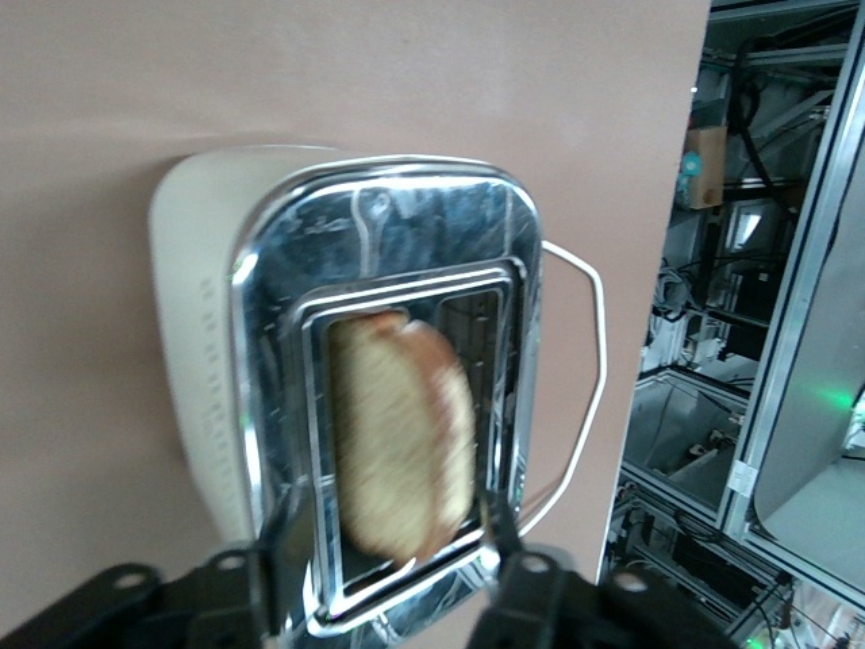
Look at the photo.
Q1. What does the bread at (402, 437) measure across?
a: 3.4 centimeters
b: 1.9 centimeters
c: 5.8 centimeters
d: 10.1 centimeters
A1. c: 5.8 centimeters

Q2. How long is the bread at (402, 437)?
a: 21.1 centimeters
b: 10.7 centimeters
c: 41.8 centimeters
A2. b: 10.7 centimeters

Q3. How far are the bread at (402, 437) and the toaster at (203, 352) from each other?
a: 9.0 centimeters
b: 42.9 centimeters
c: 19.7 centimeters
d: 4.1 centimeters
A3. a: 9.0 centimeters

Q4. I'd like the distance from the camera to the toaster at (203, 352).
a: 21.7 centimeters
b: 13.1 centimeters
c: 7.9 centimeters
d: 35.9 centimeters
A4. a: 21.7 centimeters

